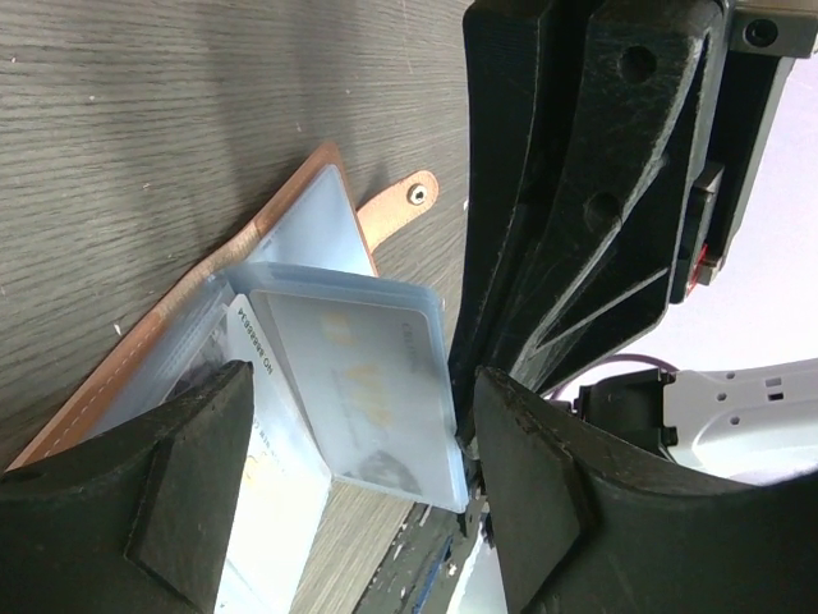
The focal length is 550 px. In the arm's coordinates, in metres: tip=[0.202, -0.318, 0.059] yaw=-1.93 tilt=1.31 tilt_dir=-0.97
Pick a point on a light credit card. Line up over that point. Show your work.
Light credit card: pixel (359, 384)
Going straight down, the gripper lands at: (264, 373)
Offset right in the image ≈ 0.014 m
Offset up in the image ≈ -0.003 m
Image right, in the arm's axes = (cos(yaw), sin(yaw)) = (cos(-1.93), sin(-1.93)) = (-0.352, -0.936)
Image up, in the arm's axes = (-sin(yaw), cos(yaw)) = (0.936, -0.352)
Move = offset right * image right + offset up * image up = 0.014 * (-0.352, -0.936) + (-0.003) * (0.936, -0.352) = (-0.008, -0.012) m
Target = tip + move = (0.202, -0.318) + (-0.008, -0.012) = (0.194, -0.330) m
Distance to move = sqrt((-0.008)^2 + (-0.012)^2) = 0.014 m
Lined up before the move (within 0.02 m)? 0.014 < 0.02, so yes
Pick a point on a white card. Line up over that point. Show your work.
White card: pixel (270, 473)
Going straight down, the gripper lands at: (264, 373)
Offset right in the image ≈ -0.001 m
Offset up in the image ≈ -0.029 m
Image right, in the arm's axes = (cos(yaw), sin(yaw)) = (cos(-1.93), sin(-1.93)) = (-0.352, -0.936)
Image up, in the arm's axes = (-sin(yaw), cos(yaw)) = (0.936, -0.352)
Move = offset right * image right + offset up * image up = -0.001 * (-0.352, -0.936) + (-0.029) * (0.936, -0.352) = (-0.027, 0.011) m
Target = tip + move = (0.202, -0.318) + (-0.027, 0.011) = (0.175, -0.307) m
Distance to move = sqrt((-0.027)^2 + 0.011^2) = 0.029 m
Lined up before the move (within 0.02 m)? 0.029 >= 0.02, so no
